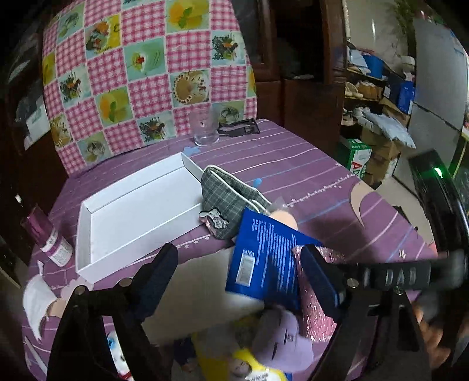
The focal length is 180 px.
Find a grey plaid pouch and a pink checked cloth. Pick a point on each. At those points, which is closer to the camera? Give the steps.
Grey plaid pouch: at (231, 202), depth: about 20.6 cm
Pink checked cloth: at (147, 73), depth: about 37.0 cm
Comparison: 20.6 < 37.0
Closer to the camera: grey plaid pouch
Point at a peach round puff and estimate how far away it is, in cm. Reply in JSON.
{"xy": [286, 218], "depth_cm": 22.3}
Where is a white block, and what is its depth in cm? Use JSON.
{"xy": [199, 293], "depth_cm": 13.8}
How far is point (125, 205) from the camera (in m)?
0.32
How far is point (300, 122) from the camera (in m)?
0.70
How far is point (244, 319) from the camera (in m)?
0.14
